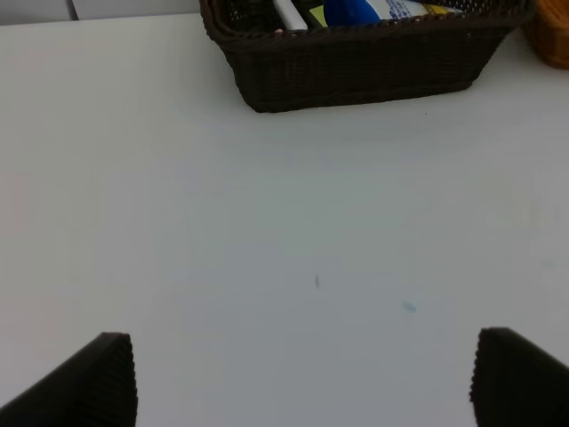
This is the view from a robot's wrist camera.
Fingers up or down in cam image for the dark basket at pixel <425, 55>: Up
